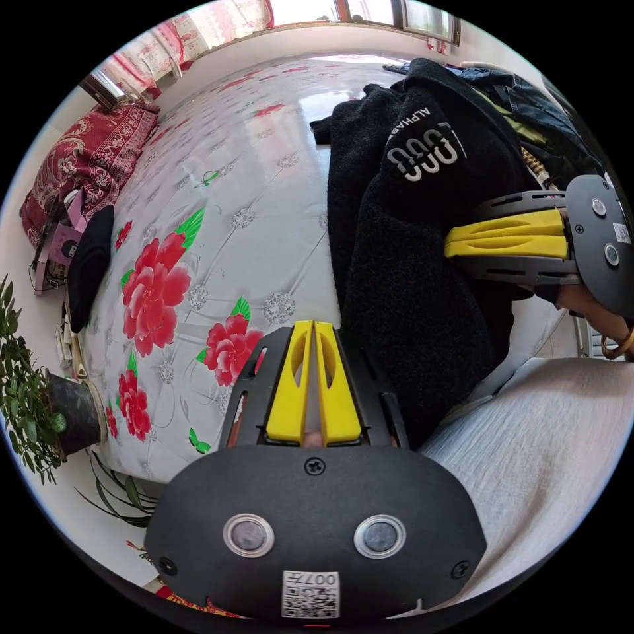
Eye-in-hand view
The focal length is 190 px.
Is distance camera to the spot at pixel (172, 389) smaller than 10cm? no
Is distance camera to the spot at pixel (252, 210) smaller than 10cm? no
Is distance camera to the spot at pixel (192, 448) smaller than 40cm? yes
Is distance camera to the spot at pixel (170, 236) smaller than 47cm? yes
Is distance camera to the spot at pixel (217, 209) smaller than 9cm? no
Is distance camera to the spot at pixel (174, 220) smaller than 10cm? no
